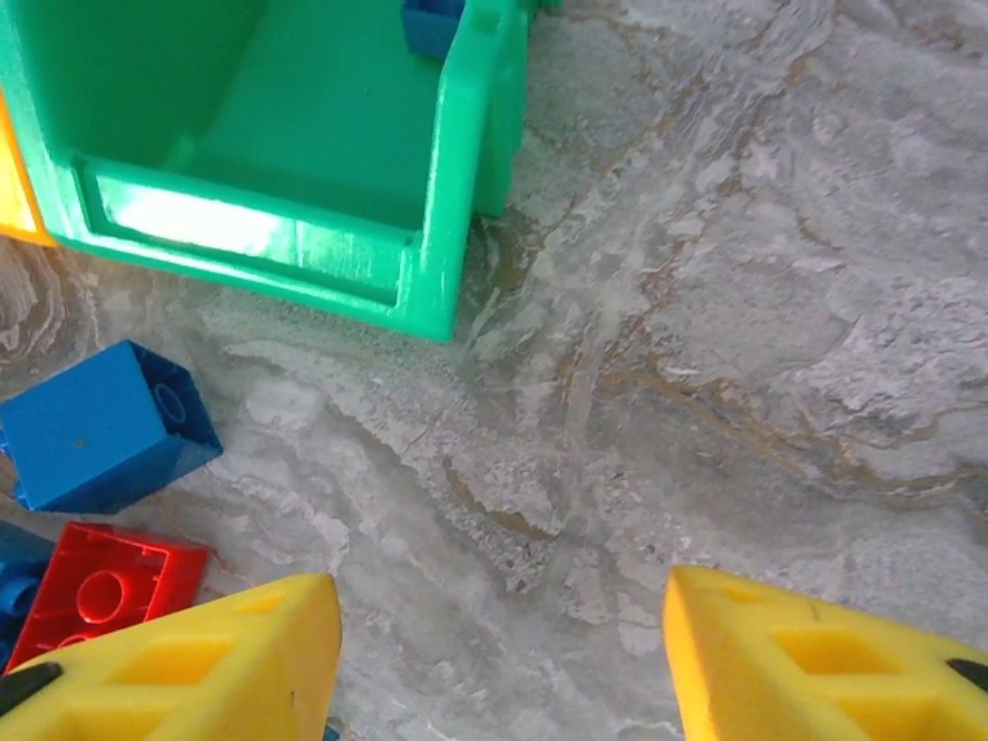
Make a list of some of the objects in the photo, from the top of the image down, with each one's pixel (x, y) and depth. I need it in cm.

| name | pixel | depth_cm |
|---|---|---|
| green plastic bin | [297, 150] | 21.0 |
| yellow plastic bin | [20, 216] | 17.0 |
| blue toy block | [118, 426] | 15.6 |
| red toy block | [99, 579] | 15.7 |

